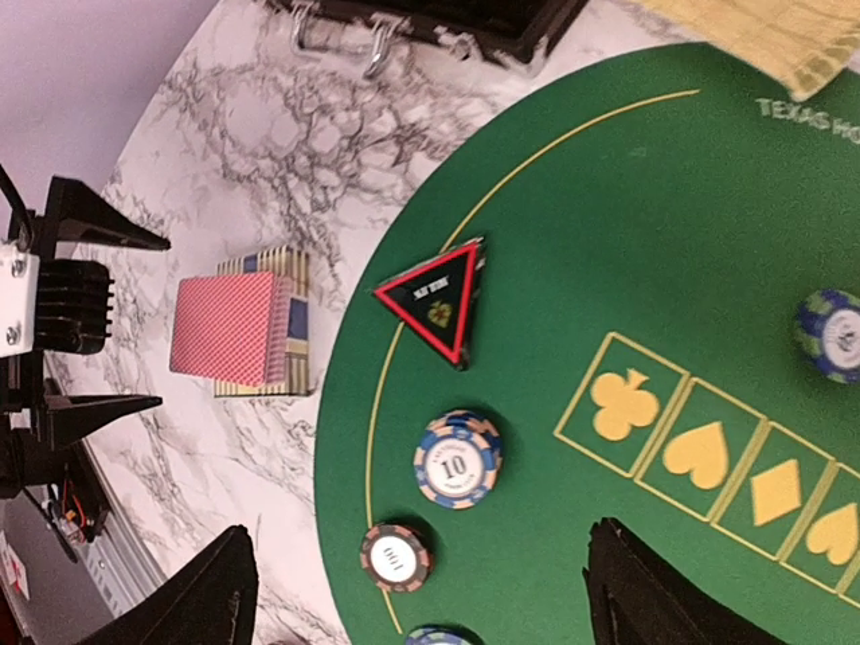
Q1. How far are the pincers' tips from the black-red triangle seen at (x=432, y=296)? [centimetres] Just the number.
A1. 15.4

